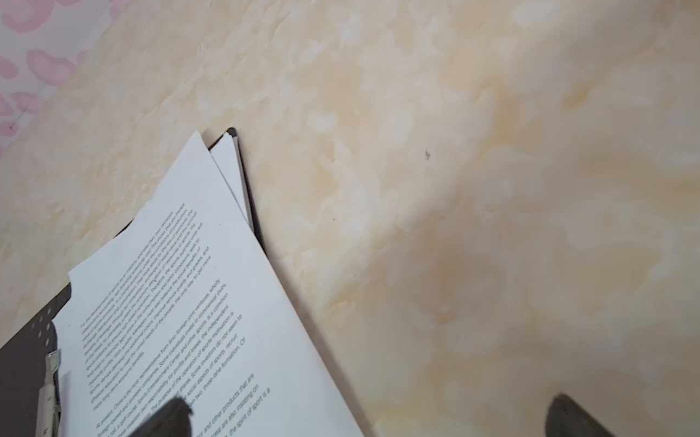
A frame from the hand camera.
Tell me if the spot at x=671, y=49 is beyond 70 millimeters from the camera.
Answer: yes
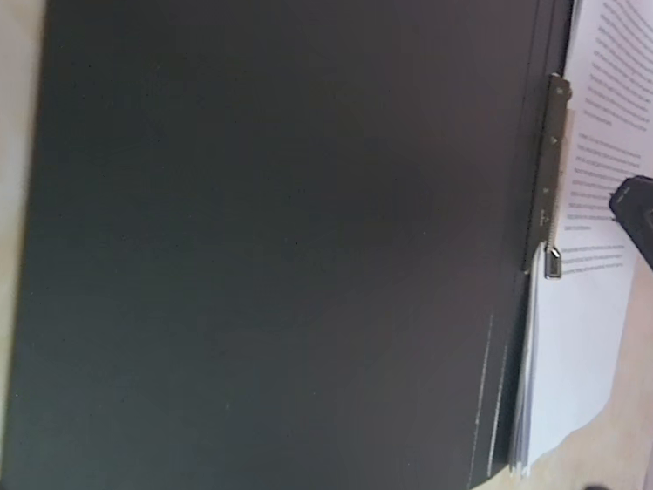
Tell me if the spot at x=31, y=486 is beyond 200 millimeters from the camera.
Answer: no
